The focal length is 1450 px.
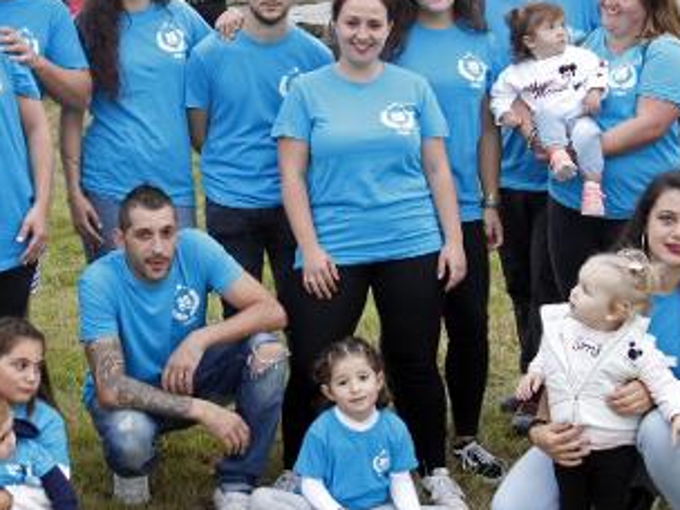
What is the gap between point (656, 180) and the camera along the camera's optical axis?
4.00 meters

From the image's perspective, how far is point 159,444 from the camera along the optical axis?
16.0 feet

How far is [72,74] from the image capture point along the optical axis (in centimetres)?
427

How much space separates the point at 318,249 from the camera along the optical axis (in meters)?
4.21

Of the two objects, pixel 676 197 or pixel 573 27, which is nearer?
pixel 676 197

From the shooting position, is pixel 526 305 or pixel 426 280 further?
pixel 526 305

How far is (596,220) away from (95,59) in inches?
64.4

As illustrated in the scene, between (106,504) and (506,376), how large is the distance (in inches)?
74.2

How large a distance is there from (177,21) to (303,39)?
40cm

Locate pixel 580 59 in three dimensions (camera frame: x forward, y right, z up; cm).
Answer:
(456, 75, 61)

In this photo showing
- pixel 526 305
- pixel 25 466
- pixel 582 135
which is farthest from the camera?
pixel 526 305

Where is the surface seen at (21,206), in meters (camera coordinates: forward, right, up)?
(4.13, -0.92, 0.14)

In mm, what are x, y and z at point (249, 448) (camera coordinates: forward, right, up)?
(4304, -268, -569)

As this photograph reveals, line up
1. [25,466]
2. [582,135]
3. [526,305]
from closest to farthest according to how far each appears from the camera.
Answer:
[25,466] → [582,135] → [526,305]

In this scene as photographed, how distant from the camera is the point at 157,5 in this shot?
455 centimetres

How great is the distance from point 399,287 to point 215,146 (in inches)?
29.2

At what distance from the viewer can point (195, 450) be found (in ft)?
16.2

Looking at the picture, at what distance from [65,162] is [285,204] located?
2.62 feet

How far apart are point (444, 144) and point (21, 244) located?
4.22 ft

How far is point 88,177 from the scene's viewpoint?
4.59 metres

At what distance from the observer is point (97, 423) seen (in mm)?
4295

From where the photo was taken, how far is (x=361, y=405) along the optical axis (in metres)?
4.02
